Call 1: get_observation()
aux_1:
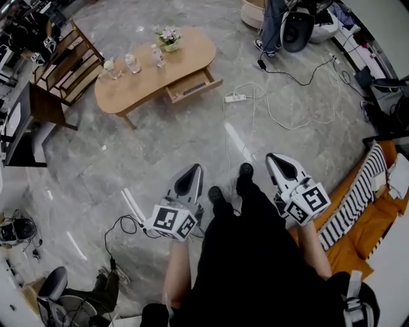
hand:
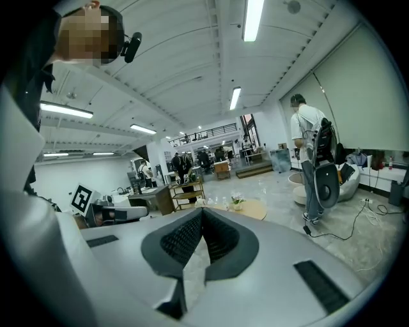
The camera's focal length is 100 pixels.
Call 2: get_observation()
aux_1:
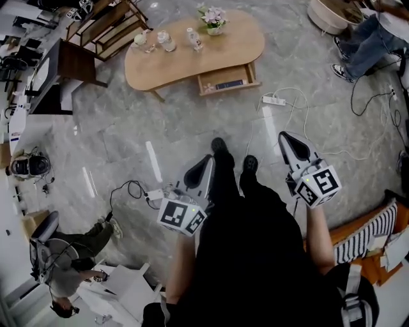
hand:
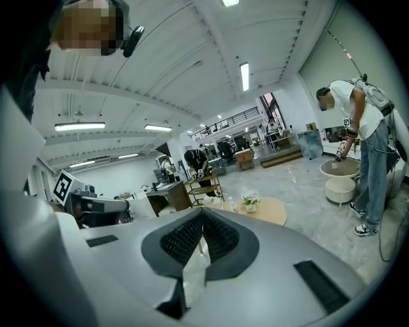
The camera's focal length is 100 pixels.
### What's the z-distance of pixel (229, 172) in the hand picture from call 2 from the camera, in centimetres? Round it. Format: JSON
{"estimate_cm": 426}

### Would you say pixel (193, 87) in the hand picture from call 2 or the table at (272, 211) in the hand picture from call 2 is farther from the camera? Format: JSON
{"estimate": "pixel (193, 87) in the hand picture from call 2"}

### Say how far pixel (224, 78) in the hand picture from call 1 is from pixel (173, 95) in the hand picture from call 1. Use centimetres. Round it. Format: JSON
{"estimate_cm": 133}

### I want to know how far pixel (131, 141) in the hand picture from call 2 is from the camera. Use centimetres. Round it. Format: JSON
{"estimate_cm": 386}

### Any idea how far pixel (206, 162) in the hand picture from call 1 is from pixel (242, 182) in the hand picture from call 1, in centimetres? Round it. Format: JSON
{"estimate_cm": 218}

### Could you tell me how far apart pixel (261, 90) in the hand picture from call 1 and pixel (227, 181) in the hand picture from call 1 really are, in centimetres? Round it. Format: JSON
{"estimate_cm": 350}

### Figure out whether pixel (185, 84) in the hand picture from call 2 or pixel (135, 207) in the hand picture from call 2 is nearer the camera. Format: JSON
{"estimate": "pixel (185, 84) in the hand picture from call 2"}

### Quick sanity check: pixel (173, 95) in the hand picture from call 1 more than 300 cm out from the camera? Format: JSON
{"estimate": false}

